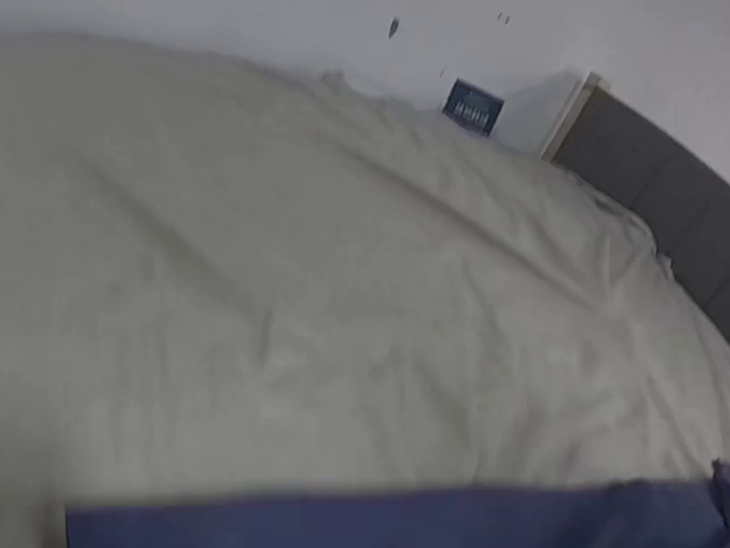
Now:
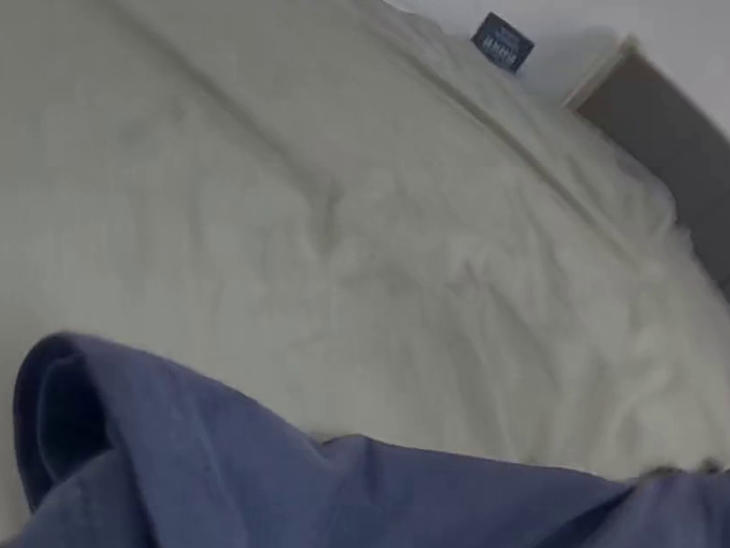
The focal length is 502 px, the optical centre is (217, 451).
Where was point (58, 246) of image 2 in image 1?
[67, 382]
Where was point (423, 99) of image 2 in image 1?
[372, 198]
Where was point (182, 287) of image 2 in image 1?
[151, 403]
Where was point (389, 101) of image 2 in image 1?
[335, 210]
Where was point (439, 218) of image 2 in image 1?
[369, 313]
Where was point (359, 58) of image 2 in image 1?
[312, 171]
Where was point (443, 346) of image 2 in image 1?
[360, 421]
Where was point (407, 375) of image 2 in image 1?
[323, 447]
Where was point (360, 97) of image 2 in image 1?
[307, 214]
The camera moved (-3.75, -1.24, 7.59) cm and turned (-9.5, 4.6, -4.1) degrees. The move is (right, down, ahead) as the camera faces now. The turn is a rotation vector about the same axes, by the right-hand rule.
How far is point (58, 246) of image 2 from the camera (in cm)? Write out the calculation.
Same point in image 1: (67, 382)
Lens distortion: too large to triangulate
Depth by eye ≈ 14.9 cm
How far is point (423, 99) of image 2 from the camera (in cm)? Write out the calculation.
Same point in image 1: (372, 198)
Lens distortion: too large to triangulate
Depth by eye ≈ 35.4 cm
